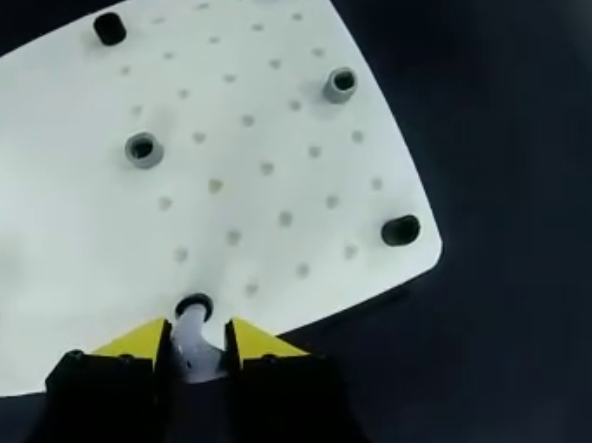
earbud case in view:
false
